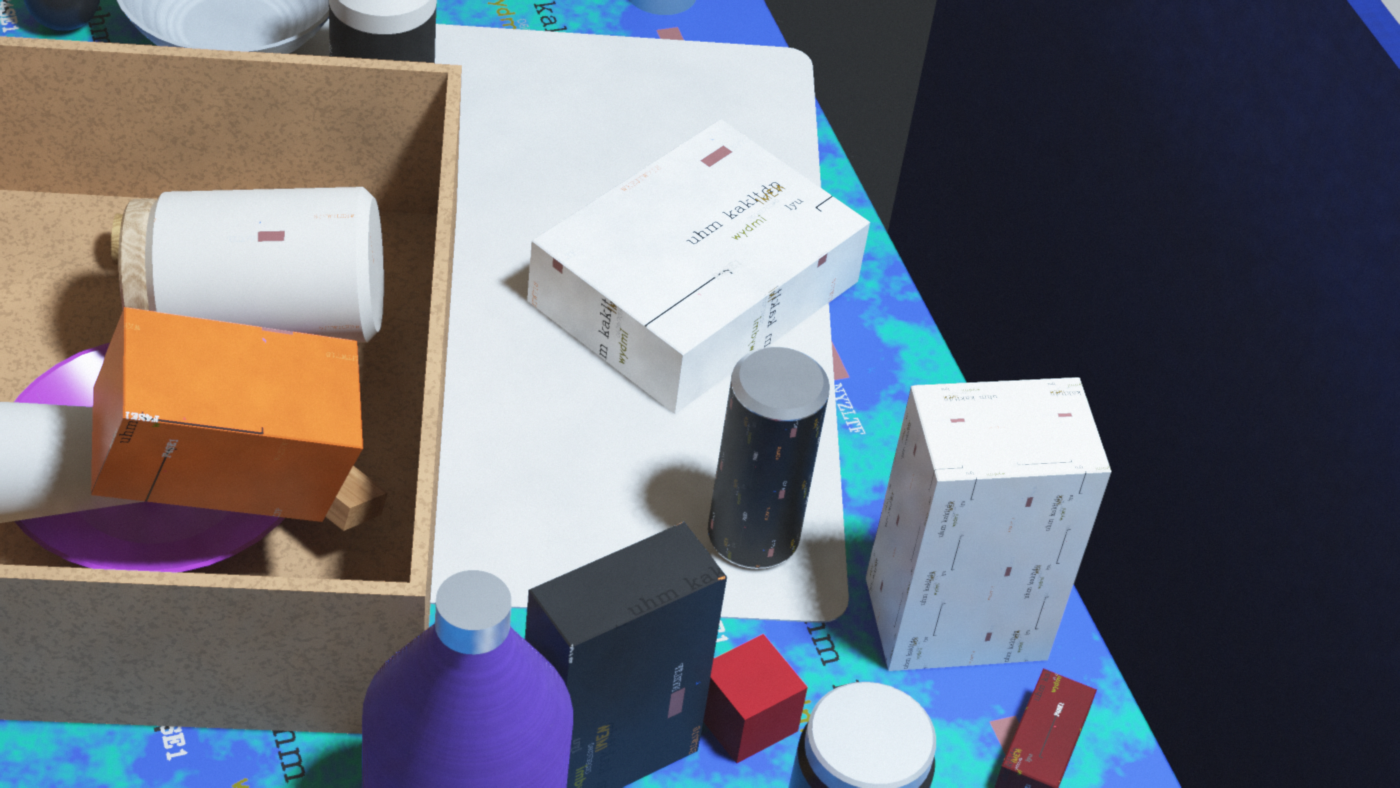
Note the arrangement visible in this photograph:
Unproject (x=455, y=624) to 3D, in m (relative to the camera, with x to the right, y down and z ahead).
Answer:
(-0.096, 0.090, 0.978)

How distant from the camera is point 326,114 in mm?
1509

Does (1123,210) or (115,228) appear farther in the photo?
(1123,210)

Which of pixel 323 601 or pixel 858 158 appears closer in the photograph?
pixel 323 601

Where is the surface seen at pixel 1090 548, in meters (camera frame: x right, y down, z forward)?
(0.295, 0.117, 1.889)

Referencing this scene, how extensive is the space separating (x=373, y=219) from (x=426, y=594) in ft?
0.874

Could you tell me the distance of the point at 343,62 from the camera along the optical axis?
1.484 metres

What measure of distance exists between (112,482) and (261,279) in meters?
0.172

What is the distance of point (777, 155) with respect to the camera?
1.645m

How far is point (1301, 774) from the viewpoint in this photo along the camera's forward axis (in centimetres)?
163.7

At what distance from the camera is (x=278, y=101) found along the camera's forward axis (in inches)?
59.09

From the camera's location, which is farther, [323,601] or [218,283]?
[218,283]

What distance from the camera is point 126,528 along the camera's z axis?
54.18 inches

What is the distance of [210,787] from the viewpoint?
1.280 meters

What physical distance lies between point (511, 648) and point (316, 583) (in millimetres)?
243

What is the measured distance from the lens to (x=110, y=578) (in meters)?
1.212

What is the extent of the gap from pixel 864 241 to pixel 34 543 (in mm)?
528
